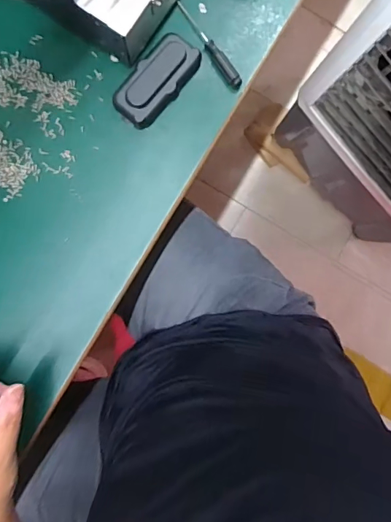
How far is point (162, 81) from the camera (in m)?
0.490
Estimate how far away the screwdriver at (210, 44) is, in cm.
50.8
